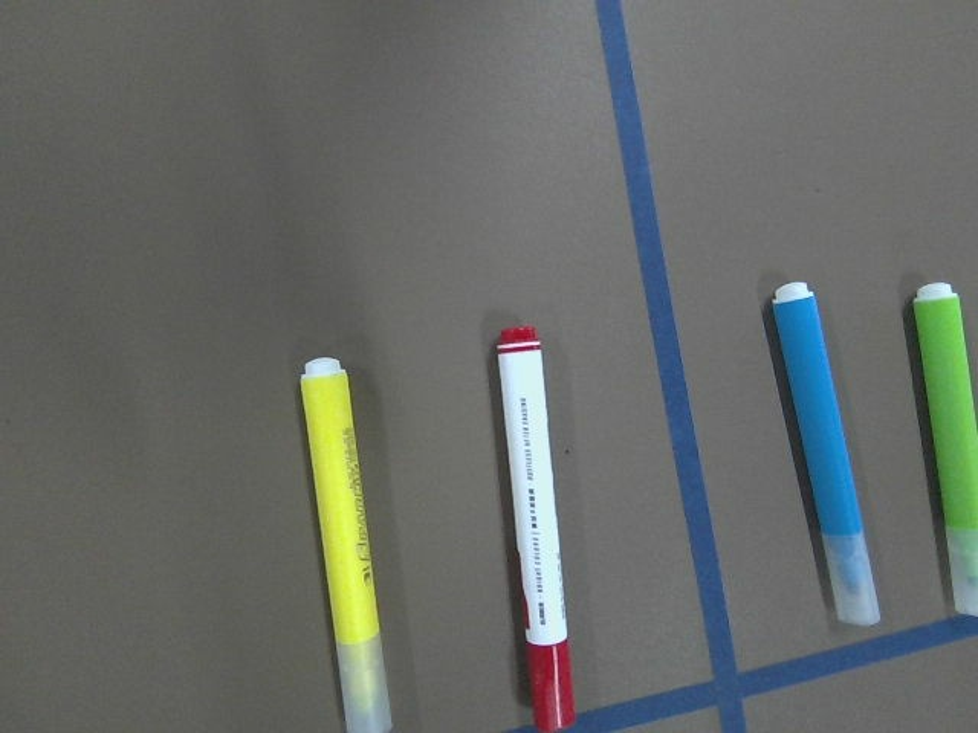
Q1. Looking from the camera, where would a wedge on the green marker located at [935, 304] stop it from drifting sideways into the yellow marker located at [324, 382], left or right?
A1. left

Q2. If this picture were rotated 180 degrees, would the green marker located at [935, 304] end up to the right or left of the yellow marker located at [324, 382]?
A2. left

